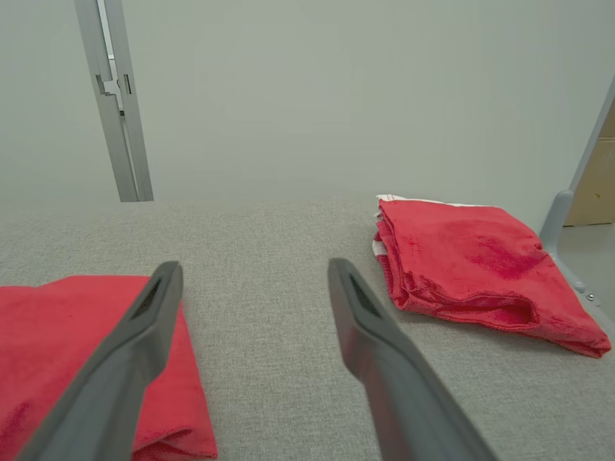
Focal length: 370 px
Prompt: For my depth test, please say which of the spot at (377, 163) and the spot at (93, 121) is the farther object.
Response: It would be the spot at (377, 163).

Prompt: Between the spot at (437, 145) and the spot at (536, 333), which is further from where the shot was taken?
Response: I think the spot at (437, 145).

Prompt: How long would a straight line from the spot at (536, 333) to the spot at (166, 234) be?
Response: My estimate is 33.7cm.

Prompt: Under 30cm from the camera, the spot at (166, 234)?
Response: no

